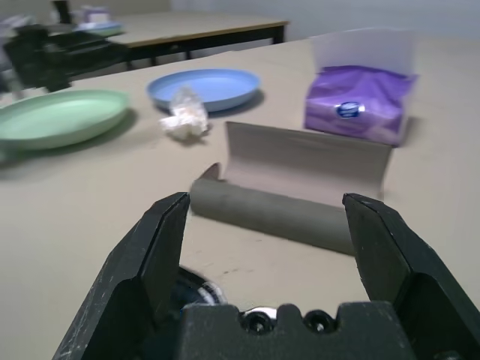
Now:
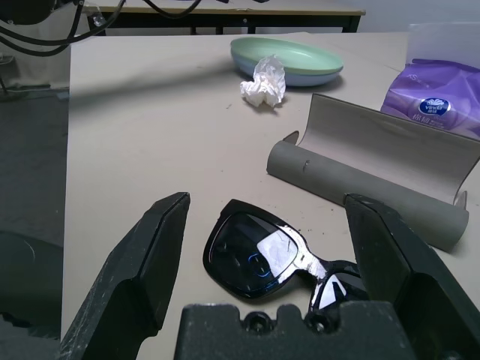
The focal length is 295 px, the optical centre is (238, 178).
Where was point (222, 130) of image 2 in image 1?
[145, 174]
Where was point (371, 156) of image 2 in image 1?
[295, 172]
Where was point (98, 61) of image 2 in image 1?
[14, 120]
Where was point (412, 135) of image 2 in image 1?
[326, 147]
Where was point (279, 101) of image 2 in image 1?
[203, 130]
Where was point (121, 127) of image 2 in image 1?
[35, 193]
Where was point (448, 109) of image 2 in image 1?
[362, 111]
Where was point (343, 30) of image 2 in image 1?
[273, 40]
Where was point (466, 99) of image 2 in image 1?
[374, 98]
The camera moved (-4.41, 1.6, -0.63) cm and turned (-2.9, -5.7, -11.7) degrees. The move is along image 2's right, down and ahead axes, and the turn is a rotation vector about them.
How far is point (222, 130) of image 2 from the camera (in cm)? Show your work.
In image 1: (145, 174)
Lens distortion: small
Corrected for the turn = (145, 174) rotated by (2.9, 5.7, 11.7) degrees = (180, 144)
Shift in x = 180 − 222 = -42 px
Pixels from centre = 180 − 238 = -58 px
Depth = (focal length × move right − pixels from centre × move ahead) / shift = (295 × (-4.41) − (-58) × (-0.63)) / (-42) = (-1300.95 − 36.54) / (-42) = -1337.49 / (-42) = 31.8 cm
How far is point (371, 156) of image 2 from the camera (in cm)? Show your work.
In image 1: (295, 172)
Lens distortion: small
Corrected for the turn = (295, 172) rotated by (2.9, 5.7, 11.7) degrees = (328, 172)
Shift in x = 328 − 371 = -43 px
Pixels from centre = 328 − 238 = 90 px
Depth = (focal length × move right − pixels from centre × move ahead) / shift = (295 × (-4.41) − 90 × (-0.63)) / (-43) = (-1300.95 − (-56.7)) / (-43) = -1244.25 / (-43) = 28.9 cm
